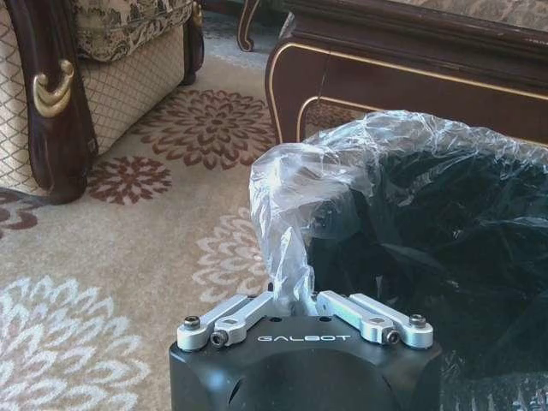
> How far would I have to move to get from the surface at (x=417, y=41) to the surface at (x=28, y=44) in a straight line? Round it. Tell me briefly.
About 70 cm apart.
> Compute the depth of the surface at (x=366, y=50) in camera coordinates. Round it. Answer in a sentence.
It's about 64 cm away.
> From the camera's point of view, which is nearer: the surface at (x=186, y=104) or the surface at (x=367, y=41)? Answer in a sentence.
It's the surface at (x=367, y=41).
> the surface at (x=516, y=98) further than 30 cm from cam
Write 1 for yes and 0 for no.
1
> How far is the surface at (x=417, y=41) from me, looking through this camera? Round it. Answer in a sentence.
It's 62 cm away.
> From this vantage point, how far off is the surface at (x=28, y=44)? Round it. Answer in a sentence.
That's 59 cm.
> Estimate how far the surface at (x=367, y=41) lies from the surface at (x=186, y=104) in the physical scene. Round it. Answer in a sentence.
They're about 85 cm apart.
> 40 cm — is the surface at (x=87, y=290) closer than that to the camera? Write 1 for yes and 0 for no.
0
